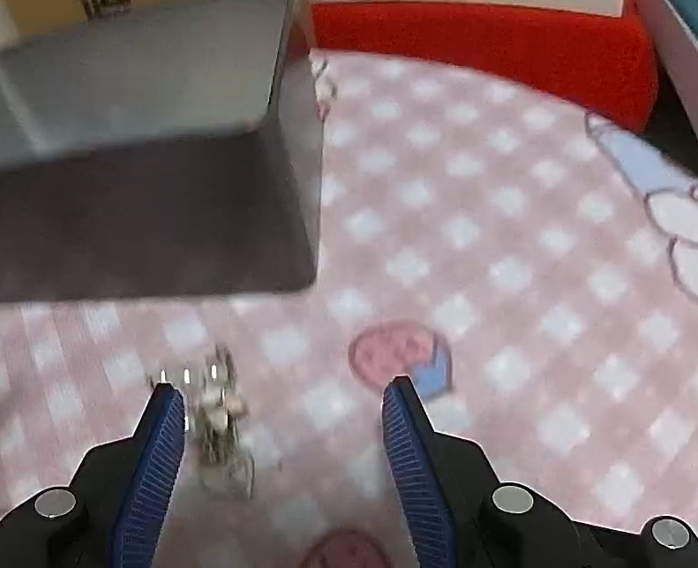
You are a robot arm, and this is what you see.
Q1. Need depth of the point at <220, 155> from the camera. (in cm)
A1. 13.3 centimetres

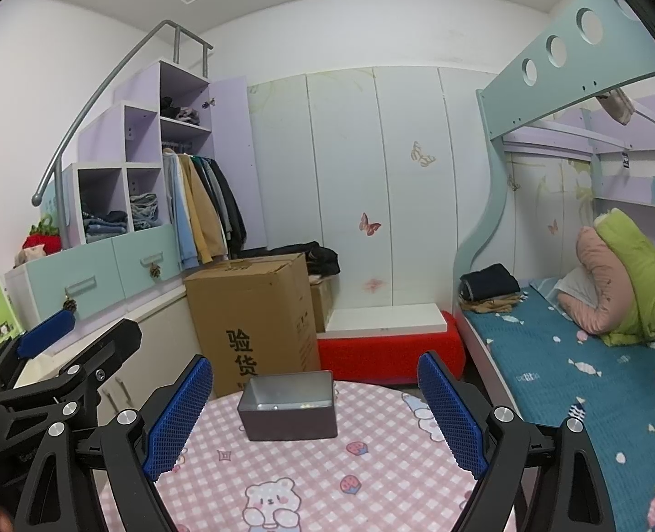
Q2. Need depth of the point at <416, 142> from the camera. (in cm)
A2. 147.0 centimetres

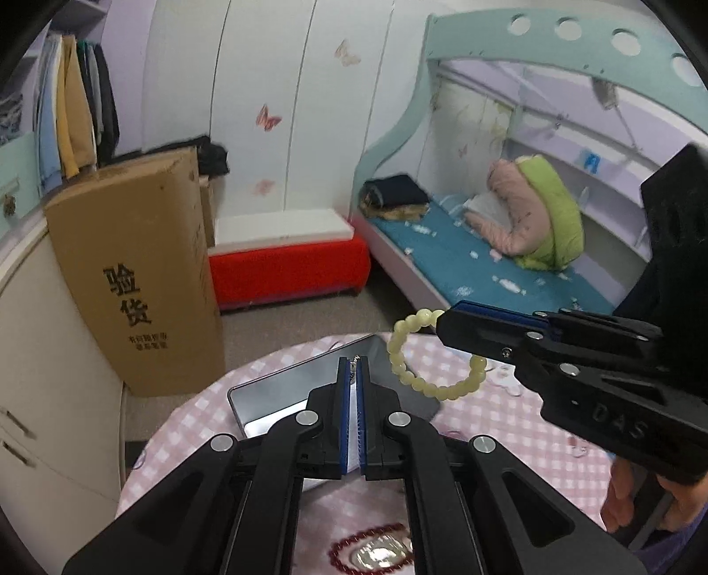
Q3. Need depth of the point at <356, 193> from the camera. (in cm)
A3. 148.2 centimetres

